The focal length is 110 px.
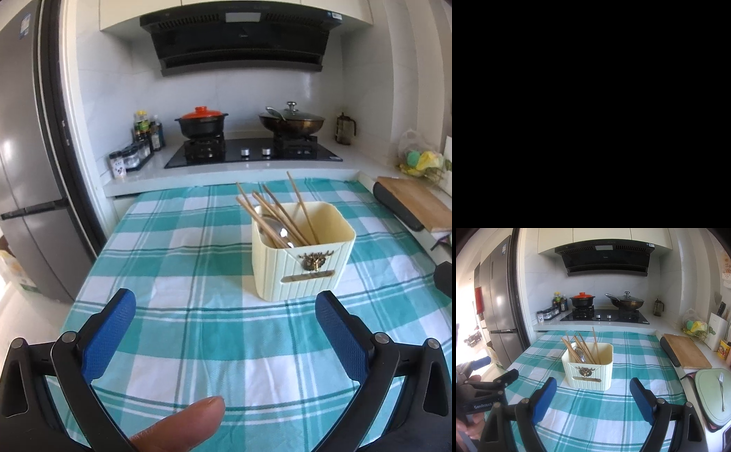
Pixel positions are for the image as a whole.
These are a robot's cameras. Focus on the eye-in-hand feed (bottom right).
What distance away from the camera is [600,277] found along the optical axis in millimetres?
1119

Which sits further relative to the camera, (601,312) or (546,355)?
(601,312)

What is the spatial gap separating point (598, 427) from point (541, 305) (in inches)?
43.76

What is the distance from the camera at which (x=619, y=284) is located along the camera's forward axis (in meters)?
1.11

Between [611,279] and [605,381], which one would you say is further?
[611,279]

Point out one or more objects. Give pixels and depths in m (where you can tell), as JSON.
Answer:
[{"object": "stove", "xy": [605, 316], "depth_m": 0.959}, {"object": "wok", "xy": [627, 302], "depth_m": 0.826}, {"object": "red-lidded pot", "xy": [582, 301], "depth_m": 0.961}, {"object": "wooden cutting board", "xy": [686, 351]}, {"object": "pale green board", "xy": [709, 395]}, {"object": "fork", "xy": [721, 390]}]

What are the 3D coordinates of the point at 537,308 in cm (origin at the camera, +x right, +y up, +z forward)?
(-54.2, 31.8, 93.1)

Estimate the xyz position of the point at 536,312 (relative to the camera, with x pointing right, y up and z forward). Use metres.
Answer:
(-0.544, 0.269, 0.920)

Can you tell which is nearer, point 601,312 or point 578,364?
point 578,364

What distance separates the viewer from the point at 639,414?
0.845 ft

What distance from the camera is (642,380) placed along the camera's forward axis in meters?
0.38

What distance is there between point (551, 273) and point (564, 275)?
0.18 metres

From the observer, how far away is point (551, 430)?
0.716ft

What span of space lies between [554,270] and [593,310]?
0.75 meters

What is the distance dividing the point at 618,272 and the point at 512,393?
1300 mm

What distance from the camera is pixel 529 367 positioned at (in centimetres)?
47.7

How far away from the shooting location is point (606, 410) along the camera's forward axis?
0.29 metres

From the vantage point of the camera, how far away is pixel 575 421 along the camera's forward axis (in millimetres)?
255
